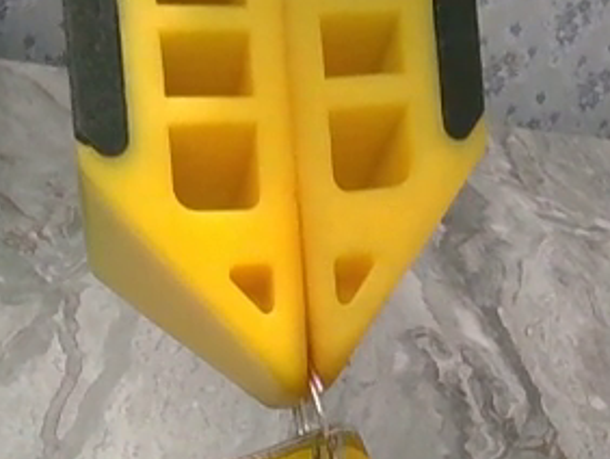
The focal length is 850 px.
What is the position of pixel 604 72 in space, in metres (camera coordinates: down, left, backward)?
(-0.161, -0.307, -0.853)

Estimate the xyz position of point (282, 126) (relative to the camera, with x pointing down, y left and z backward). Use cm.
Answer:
(-1.2, 0.3, -10.1)

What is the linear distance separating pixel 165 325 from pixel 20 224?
39.5 cm

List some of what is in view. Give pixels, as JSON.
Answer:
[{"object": "keyring", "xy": [334, 442]}]

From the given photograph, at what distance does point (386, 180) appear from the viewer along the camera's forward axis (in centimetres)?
11.2

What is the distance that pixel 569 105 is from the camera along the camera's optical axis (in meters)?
0.866

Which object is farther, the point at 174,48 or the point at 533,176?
the point at 533,176

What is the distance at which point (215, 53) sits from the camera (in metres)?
0.102

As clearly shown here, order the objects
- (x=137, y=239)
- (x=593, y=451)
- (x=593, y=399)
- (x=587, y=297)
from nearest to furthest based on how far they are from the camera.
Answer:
(x=137, y=239) → (x=593, y=451) → (x=593, y=399) → (x=587, y=297)

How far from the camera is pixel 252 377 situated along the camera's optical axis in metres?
0.104

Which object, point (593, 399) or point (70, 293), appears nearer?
point (70, 293)

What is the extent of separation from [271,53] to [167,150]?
0.057 ft

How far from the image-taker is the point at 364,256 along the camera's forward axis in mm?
103

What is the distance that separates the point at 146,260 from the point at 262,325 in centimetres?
1.6

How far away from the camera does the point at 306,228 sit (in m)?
0.101

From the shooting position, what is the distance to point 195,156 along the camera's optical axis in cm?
10.3

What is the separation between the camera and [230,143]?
10.2 centimetres

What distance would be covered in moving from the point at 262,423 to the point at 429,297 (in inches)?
6.40
